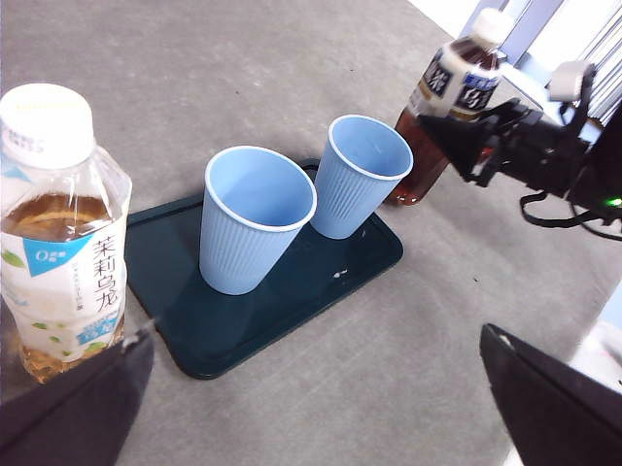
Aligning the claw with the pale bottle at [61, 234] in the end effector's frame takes 105 millimeters left and 8 millimeters up.
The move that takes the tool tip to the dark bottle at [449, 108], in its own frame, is 123 millimeters right, 36 millimeters up and 330 millimeters forward.
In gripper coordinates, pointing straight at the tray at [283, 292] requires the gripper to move down.
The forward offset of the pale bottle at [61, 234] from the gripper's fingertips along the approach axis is 63 millimeters.
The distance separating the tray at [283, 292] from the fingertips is 274 millimeters.
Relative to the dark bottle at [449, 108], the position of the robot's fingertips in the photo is lower.
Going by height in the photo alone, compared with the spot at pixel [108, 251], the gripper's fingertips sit lower.
